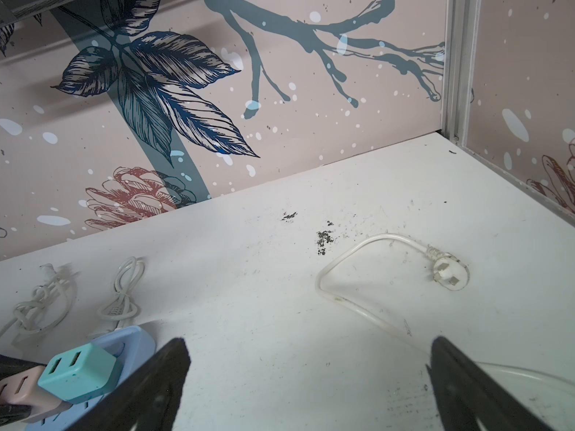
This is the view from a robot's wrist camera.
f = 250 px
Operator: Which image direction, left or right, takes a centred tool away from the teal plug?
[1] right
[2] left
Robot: 1
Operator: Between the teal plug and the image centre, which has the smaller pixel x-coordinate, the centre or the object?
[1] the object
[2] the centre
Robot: 1
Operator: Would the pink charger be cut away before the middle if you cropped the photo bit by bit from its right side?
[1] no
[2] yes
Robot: 1
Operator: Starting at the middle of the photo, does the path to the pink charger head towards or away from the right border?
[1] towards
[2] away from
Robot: 2
